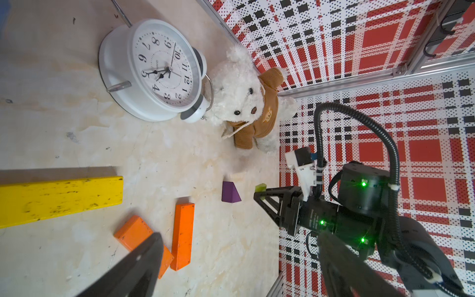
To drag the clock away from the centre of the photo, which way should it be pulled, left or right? Left.
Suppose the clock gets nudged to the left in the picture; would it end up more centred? No.
